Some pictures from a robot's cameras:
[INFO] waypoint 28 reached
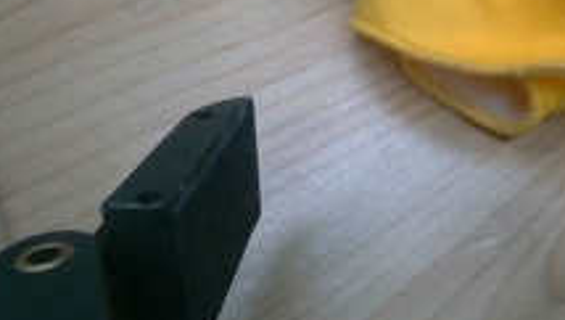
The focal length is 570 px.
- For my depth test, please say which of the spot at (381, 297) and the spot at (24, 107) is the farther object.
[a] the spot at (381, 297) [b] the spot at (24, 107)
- [b]
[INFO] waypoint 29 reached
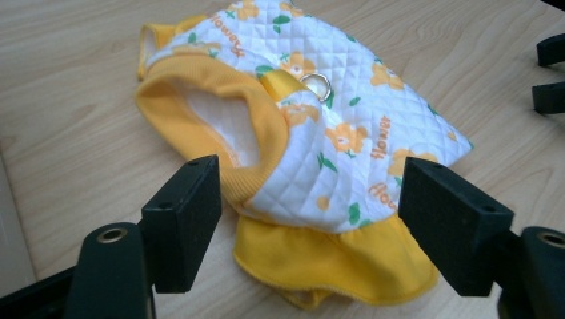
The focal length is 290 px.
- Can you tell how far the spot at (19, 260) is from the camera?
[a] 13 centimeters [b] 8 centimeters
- [a]
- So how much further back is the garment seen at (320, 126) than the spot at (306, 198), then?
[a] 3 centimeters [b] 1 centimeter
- [a]
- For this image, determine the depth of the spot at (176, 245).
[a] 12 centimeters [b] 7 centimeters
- [b]
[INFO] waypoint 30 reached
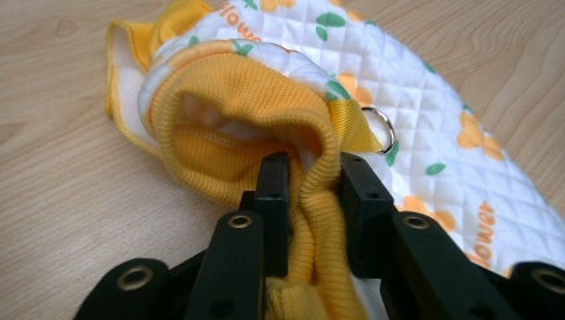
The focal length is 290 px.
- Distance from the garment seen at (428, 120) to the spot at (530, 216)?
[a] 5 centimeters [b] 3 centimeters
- [a]
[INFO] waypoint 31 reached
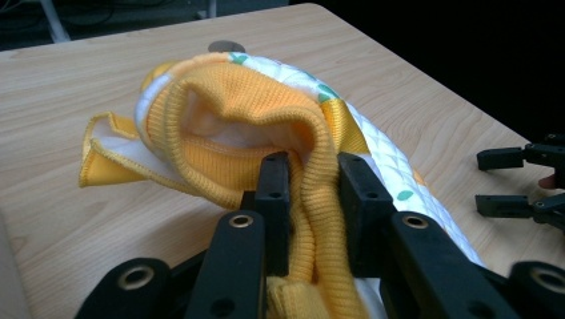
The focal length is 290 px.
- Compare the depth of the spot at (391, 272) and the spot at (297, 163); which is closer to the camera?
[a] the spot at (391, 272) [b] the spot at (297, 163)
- [a]
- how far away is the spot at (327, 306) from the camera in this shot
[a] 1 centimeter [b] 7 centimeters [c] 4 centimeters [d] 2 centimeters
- [b]
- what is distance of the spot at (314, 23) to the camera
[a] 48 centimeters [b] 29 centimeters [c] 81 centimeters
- [a]
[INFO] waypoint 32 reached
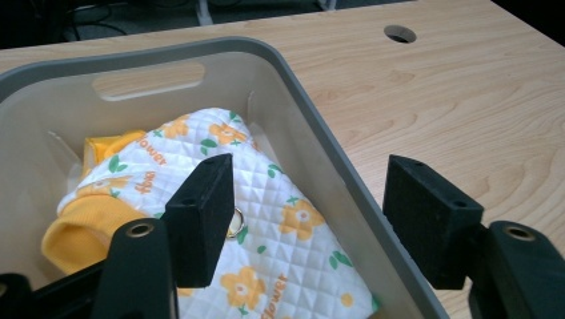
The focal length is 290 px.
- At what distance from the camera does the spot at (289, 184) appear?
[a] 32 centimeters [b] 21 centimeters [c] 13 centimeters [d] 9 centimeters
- [b]
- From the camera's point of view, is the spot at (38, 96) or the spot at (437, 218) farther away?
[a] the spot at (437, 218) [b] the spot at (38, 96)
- [b]
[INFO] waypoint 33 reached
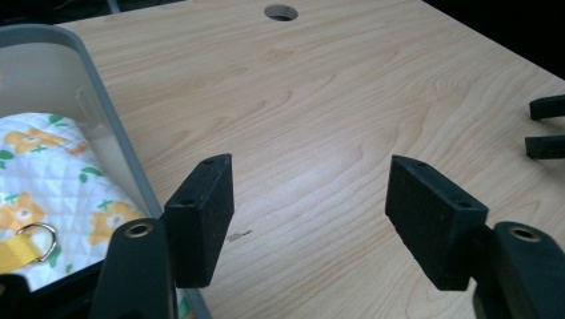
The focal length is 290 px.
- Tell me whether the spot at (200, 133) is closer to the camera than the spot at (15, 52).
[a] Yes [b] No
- [b]
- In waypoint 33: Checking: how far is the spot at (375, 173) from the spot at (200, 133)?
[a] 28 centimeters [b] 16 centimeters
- [b]
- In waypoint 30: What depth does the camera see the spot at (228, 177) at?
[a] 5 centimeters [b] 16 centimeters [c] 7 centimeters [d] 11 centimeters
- [d]
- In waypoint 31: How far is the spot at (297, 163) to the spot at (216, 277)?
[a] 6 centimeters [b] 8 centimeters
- [a]
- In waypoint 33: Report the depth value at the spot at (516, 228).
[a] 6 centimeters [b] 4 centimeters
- [a]
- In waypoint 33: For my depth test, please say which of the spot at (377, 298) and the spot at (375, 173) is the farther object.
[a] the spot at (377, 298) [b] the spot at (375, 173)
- [b]
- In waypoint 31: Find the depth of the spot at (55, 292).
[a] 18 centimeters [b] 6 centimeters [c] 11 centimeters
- [a]
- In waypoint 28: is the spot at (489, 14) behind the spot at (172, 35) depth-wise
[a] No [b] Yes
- [a]
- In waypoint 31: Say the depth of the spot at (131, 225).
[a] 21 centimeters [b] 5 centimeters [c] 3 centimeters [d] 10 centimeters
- [a]
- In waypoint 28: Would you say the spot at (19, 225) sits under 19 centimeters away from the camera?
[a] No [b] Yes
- [b]
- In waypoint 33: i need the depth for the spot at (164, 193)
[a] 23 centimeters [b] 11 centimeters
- [a]
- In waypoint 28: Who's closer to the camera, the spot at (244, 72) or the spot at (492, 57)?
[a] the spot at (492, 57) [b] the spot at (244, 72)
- [a]
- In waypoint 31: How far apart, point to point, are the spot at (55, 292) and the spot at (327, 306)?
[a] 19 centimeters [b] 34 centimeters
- [a]
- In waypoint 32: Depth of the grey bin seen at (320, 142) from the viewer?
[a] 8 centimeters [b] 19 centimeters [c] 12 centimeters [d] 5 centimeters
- [b]
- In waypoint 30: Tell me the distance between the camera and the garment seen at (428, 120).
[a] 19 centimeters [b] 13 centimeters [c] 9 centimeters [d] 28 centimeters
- [b]
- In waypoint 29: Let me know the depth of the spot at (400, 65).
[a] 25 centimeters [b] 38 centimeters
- [a]
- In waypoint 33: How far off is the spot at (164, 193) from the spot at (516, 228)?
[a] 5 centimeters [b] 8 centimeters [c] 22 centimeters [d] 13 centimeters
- [c]
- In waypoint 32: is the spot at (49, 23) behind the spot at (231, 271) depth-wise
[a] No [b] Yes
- [b]
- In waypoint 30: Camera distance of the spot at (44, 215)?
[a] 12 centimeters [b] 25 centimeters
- [a]
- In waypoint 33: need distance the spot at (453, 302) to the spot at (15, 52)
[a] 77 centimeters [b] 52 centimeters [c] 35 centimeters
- [c]
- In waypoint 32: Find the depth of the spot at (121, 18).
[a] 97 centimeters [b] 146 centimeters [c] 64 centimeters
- [b]
